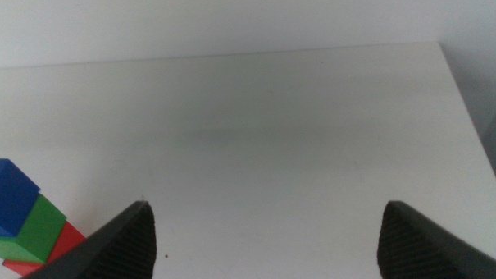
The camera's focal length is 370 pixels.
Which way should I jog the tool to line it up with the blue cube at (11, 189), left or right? left
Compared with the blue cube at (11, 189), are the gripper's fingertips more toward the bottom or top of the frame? bottom
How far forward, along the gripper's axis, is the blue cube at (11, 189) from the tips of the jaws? about 19.0 cm
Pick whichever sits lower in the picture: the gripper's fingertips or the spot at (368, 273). the spot at (368, 273)
